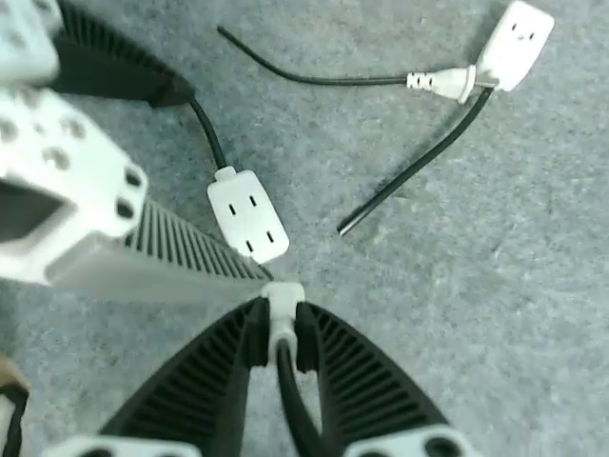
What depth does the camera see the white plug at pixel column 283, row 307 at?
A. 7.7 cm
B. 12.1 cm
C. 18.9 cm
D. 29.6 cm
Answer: B
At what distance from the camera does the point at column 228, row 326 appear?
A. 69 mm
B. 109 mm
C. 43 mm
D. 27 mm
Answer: B
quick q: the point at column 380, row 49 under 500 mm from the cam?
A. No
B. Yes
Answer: B
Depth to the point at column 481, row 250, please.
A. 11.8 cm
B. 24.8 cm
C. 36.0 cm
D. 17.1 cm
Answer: B
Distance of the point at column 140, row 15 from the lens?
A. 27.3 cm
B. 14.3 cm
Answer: A
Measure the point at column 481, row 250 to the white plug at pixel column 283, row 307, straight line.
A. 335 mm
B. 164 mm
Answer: B
